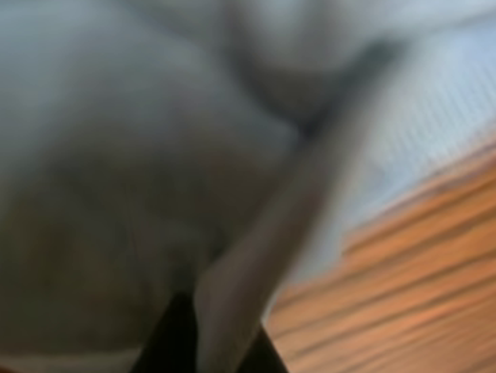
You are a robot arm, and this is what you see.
> Give the horizontal offset in the image from the fingertips to the fabric at x=63, y=75. (in millimetres) Leave out the unit. Positive means right.
-32
> remaining gripper advance to the fabric at x=63, y=75? (in millimetres) Leave out the unit.
24
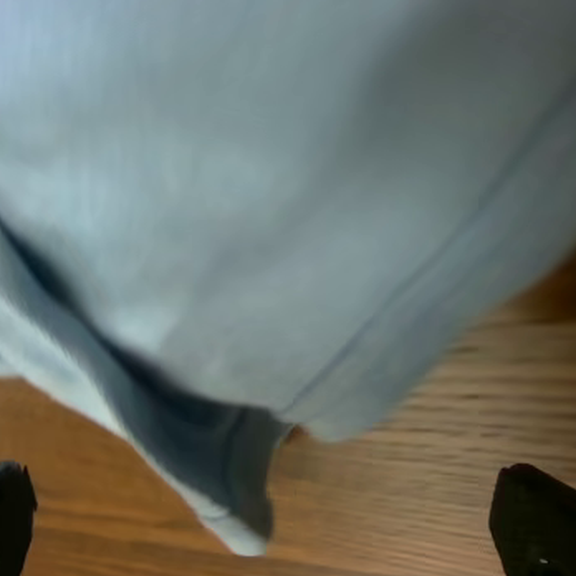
> Give the horizontal offset in the image from the fingertips to the fabric at x=209, y=196. (in millimetres) Leave out the unit. Positive means right.
-13
> remaining gripper advance to the fabric at x=209, y=196? (in millimetres) Leave out the unit.
53
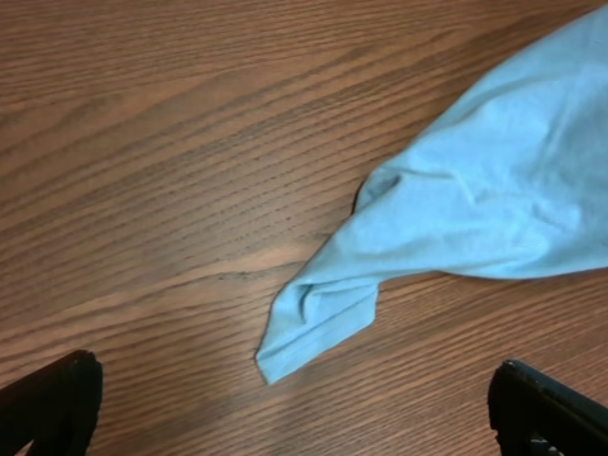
> Give the horizontal offset in the image from the fingertips to the blue fabric at x=544, y=185. (in millimetres) Leave out the unit. Count right as positive.
+175
> remaining gripper advance to the blue fabric at x=544, y=185? (in millimetres) Leave out the unit.
205
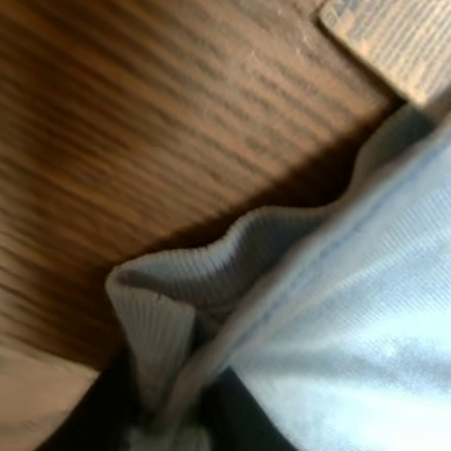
> Give the horizontal offset in the image from the fingertips to the fabric at x=387, y=306. (in millimetres) Leave out the unit. Count right as positive.
+48
